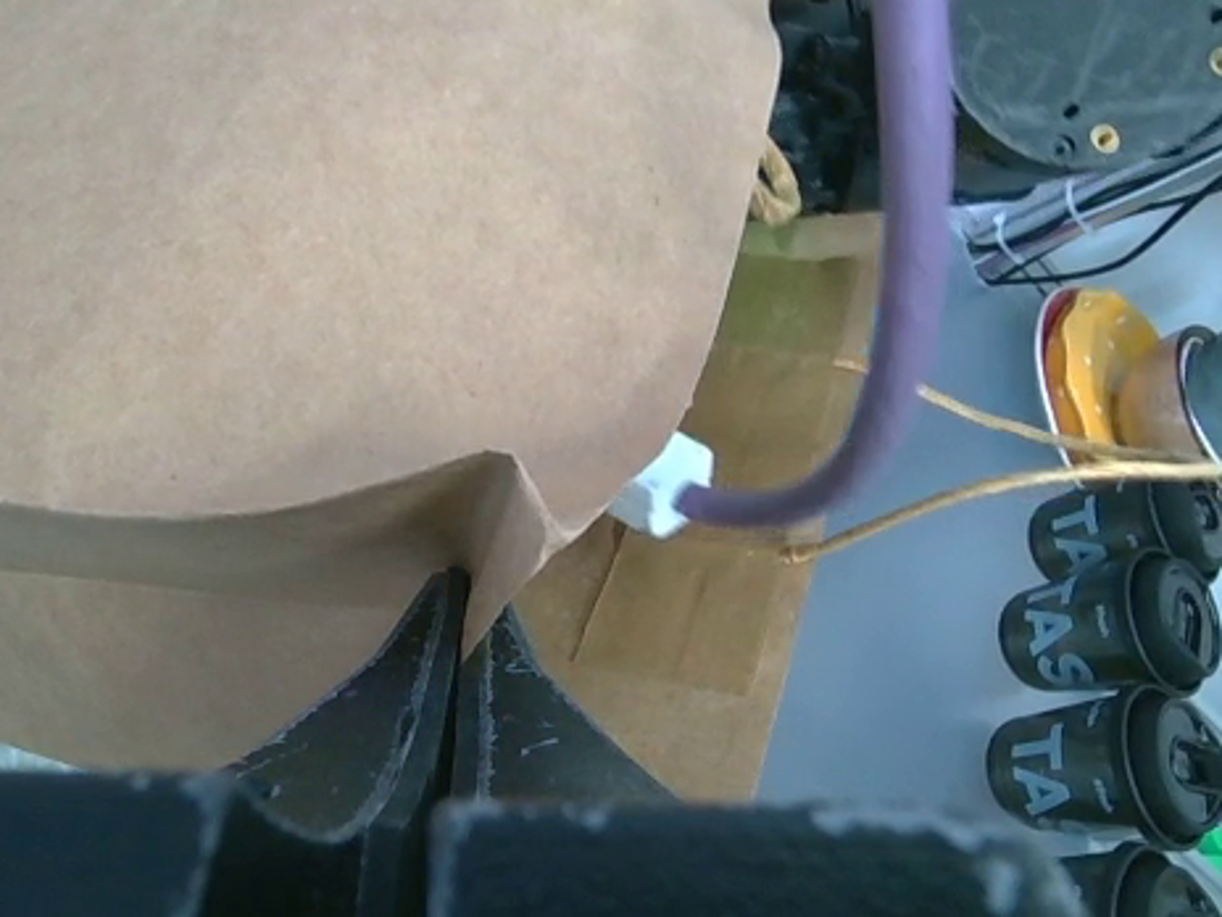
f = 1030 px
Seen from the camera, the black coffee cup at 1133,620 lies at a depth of 59.0 cm.
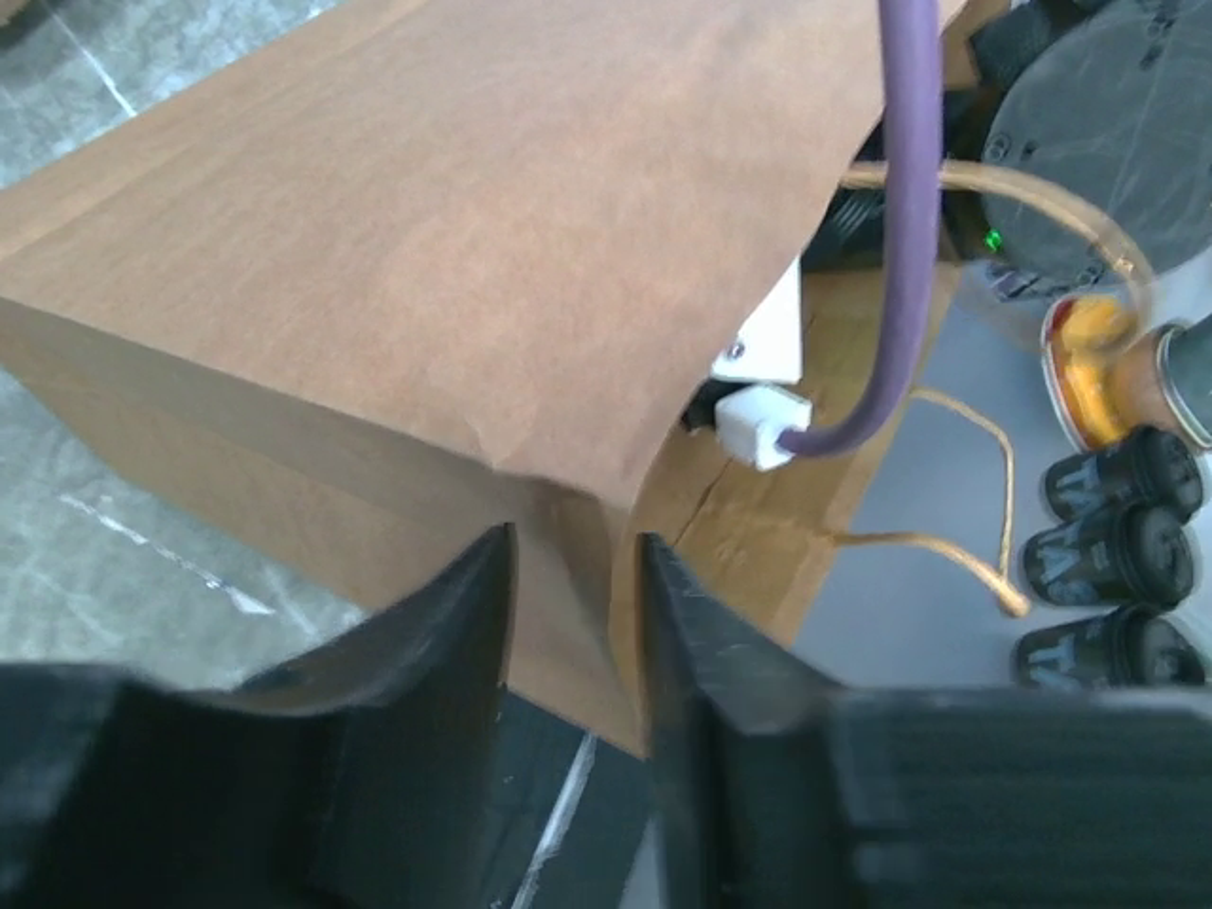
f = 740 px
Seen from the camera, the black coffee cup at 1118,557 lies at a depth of 56.1 cm.
